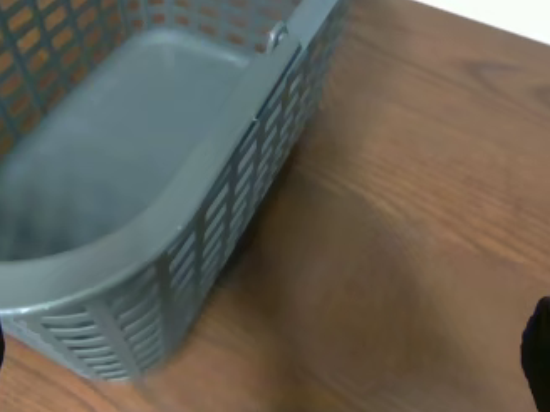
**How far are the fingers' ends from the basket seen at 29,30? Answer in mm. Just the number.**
448

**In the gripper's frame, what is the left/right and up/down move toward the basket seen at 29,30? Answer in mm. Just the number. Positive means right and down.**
-202, 56

